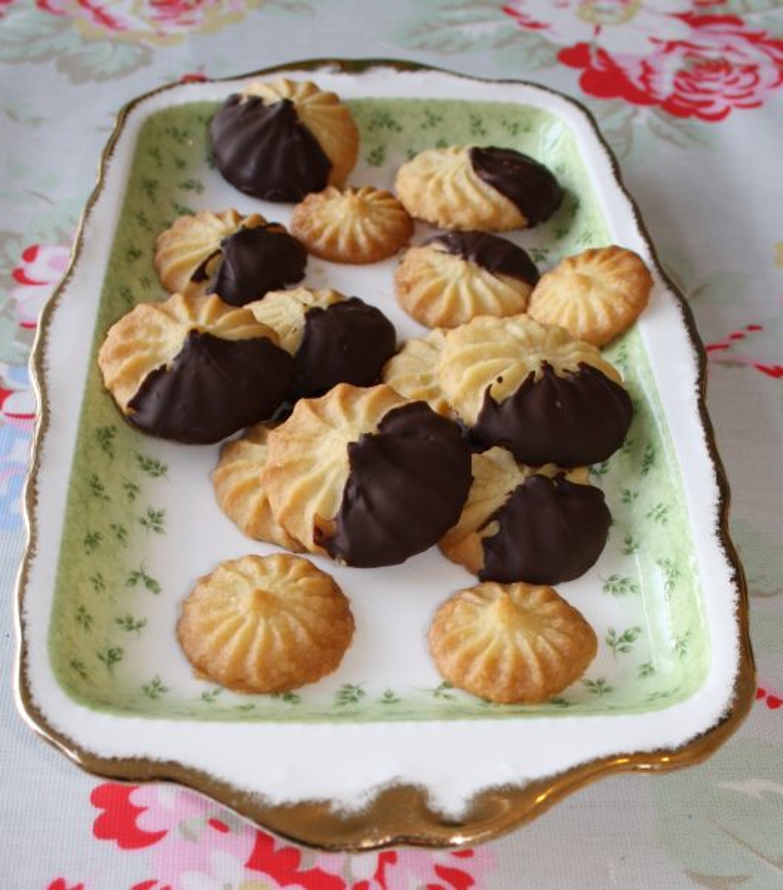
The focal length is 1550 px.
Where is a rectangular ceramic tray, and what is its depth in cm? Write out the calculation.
Pixel: (389, 677)
Endpoints: (39, 344), (745, 700)
Span in the image = √((745 - 39)² + (700 - 344)²) = 791 px
Real span ≈ 21.3 cm
Distance from the camera = focal length × real span / span in the image = 1550 × 21.3 / 791 = 41.7 cm
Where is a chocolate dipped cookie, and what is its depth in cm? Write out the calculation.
Pixel: (367, 475)
Endpoints: (263, 469), (469, 482)
Span in the image = √((469 - 263)² + (482 - 469)²) = 206 px
Real span ≈ 5.5 cm
Distance from the camera = focal length × real span / span in the image = 1550 × 5.5 / 206 = 41.4 cm
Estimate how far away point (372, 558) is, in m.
0.415
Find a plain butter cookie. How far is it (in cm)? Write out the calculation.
Pixel: (266, 625)
Endpoints: (177, 629), (352, 619)
Span in the image = √((352 - 177)² + (629 - 619)²) = 175 px
Real span ≈ 4.6 cm
Distance from the camera = focal length × real span / span in the image = 1550 × 4.6 / 175 = 40.7 cm
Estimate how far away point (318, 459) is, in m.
0.419
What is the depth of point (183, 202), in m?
0.522
